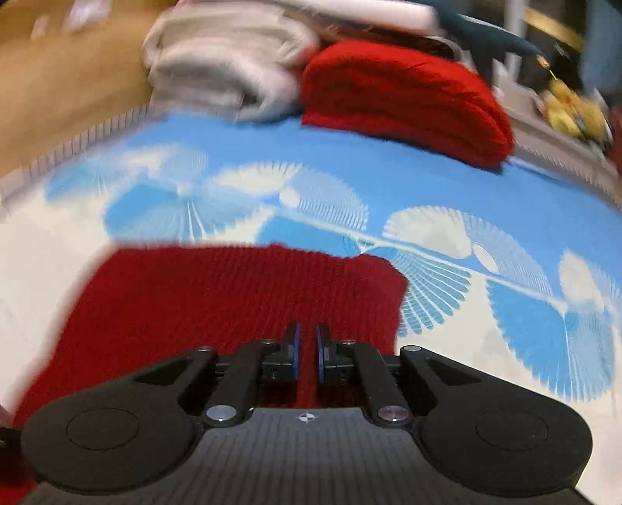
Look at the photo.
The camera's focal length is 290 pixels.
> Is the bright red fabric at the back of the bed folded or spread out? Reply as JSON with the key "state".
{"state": "folded"}
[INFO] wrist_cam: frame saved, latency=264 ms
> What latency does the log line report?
264 ms
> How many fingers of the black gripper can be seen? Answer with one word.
Two
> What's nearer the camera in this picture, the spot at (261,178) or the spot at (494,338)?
The spot at (494,338)
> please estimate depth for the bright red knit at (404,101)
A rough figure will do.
0.56 m
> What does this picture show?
A black two-fingered gripper is in front of a red knitted item on a bed with a blue and white patterned sheet, with more folded fabric towards the back.
